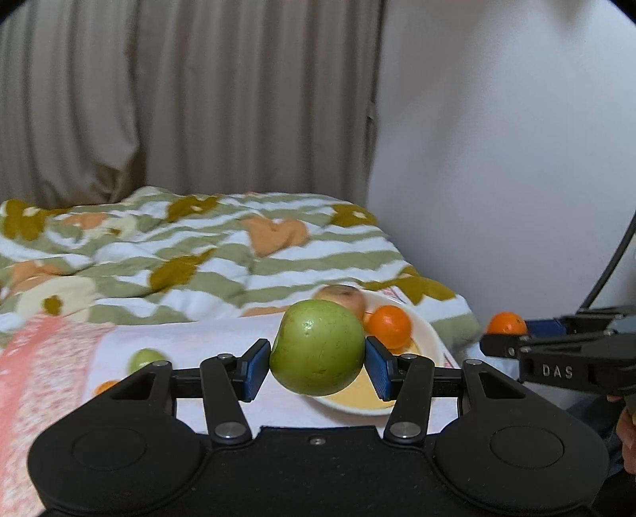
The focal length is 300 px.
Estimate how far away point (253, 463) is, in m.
0.051
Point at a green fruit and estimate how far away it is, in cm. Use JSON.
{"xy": [317, 358], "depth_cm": 12.2}
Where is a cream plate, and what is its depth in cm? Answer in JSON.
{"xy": [358, 399], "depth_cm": 30.9}
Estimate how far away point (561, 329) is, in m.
0.172
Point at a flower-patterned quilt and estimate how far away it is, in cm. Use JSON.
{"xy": [159, 255], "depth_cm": 81.4}
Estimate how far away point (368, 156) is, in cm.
133.3
